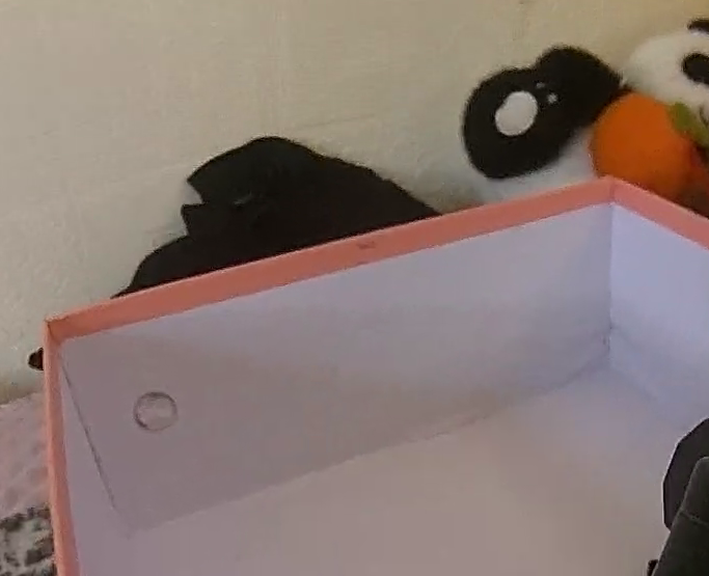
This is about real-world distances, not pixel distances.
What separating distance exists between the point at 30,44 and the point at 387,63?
0.31 m

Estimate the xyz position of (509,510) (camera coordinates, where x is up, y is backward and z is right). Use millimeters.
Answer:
(-114, -345, 80)

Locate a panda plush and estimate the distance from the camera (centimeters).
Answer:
(697, 79), 48.8 centimeters

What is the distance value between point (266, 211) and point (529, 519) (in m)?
0.36

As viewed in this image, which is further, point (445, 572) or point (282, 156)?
point (282, 156)

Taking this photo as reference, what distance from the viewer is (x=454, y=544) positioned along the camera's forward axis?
328mm

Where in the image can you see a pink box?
(323, 273)

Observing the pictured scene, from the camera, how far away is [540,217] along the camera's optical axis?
375mm

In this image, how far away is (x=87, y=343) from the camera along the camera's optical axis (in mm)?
303

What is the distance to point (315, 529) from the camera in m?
0.35

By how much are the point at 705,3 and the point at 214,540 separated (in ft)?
2.47

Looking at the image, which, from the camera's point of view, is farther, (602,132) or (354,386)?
(602,132)

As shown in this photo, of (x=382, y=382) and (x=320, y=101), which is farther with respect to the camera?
(x=320, y=101)

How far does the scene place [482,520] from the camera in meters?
0.34

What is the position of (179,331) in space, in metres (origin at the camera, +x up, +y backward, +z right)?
(-0.019, -0.319, -0.081)

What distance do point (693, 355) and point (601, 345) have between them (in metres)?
0.08

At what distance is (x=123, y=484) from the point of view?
1.107 feet

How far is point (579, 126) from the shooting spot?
53.2cm

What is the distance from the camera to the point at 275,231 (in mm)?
592
